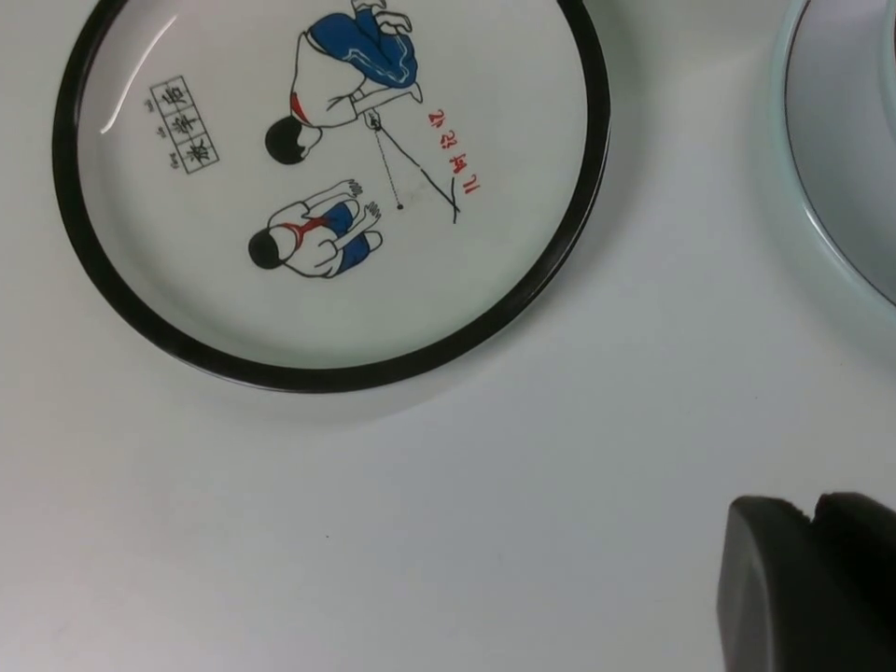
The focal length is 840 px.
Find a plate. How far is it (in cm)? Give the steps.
Pixel: (329, 155)
Edge pixels: (58, 196), (595, 196)
Size in pixels = 595 − 58 = 537 px
Real size ≈ 17.9 cm
Distance = focal length × real size / size in pixels = 840 × 17.9 / 537 = 28.0 cm
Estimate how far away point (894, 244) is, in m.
0.278
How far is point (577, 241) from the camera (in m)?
0.296
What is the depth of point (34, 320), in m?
0.300
